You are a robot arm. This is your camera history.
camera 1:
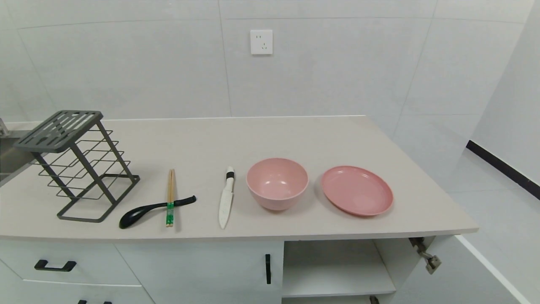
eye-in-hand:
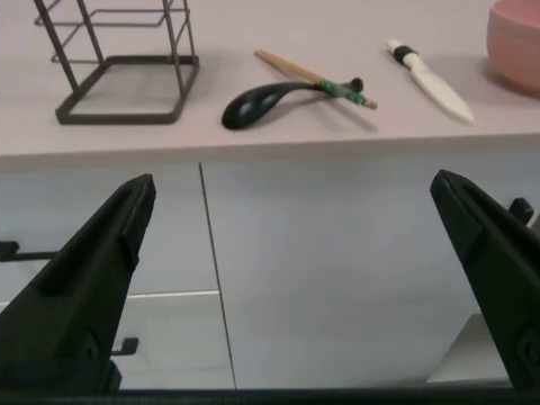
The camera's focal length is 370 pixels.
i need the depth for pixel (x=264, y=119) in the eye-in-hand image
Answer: Maybe 35.5 cm.
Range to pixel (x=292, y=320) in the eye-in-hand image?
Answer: Around 54.4 cm.
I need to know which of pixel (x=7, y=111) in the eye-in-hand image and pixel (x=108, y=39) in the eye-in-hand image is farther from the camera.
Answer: Pixel (x=108, y=39) in the eye-in-hand image is further.
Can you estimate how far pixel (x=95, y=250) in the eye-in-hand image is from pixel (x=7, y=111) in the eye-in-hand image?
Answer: Straight line: 37.7 cm.
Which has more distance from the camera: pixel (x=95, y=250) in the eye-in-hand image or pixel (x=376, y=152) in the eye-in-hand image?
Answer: Pixel (x=376, y=152) in the eye-in-hand image lies farther out.
